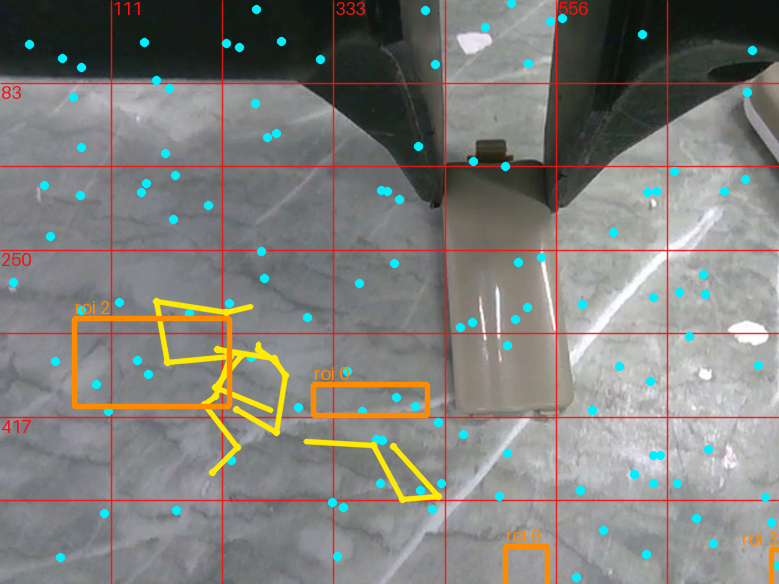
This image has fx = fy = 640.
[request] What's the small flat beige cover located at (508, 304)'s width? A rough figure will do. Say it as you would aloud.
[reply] Twenty-four millimetres
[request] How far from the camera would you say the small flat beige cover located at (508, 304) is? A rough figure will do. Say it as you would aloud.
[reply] One hundred thirty-one millimetres
